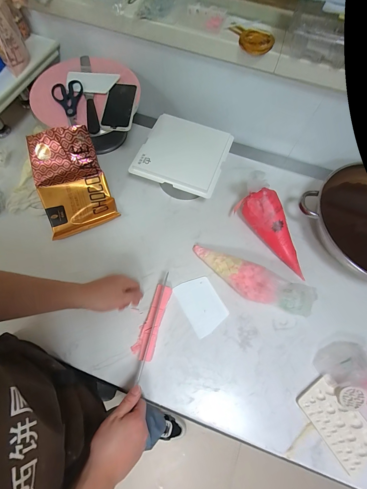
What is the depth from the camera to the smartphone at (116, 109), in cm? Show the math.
Edges: (126, 84), (114, 130)
Real span across the line of sight ≈ 12.8 cm
Span in pixels = √((126 - 114)² + (130 - 84)²) = 48 px
Focal length ≈ 230 px
Depth = focal length · real span / span in pixels = 230 · 12.8 / 48 = 61.3 cm
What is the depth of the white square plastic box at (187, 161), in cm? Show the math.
Edges: (141, 146), (220, 173)
Real span across the line of sight ≈ 24.1 cm
Span in pixels = √((220 - 141)² + (173 - 146)²) = 83 px
Depth = focal length · real span / span in pixels = 230 · 24.1 / 83 = 66.8 cm
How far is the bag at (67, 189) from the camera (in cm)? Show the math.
Edges: (48, 128), (85, 230)
Real span across the line of sight ≈ 28.4 cm
Span in pixels = √((85 - 48)² + (230 - 128)²) = 109 px
Depth = focal length · real span / span in pixels = 230 · 28.4 / 109 = 59.9 cm
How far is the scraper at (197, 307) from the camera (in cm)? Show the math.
Edges: (182, 282), (211, 332)
Real span across the line of sight ≈ 14.3 cm
Span in pixels = √((211 - 182)² + (332 - 282)²) = 58 px
Depth = focal length · real span / span in pixels = 230 · 14.3 / 58 = 56.7 cm
